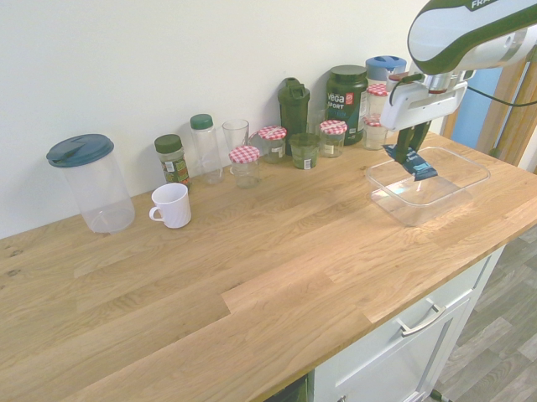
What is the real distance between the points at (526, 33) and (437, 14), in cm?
13.2
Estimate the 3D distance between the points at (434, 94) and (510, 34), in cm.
16.1
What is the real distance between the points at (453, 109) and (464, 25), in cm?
30.6
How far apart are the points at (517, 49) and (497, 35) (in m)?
0.109
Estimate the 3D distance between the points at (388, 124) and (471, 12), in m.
0.230
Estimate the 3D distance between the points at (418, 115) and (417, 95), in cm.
4.7
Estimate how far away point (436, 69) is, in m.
0.466
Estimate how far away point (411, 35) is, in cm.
47.4
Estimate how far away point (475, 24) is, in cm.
39.7
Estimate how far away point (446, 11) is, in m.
0.424
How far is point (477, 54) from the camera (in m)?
0.452
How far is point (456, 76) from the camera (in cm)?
57.5
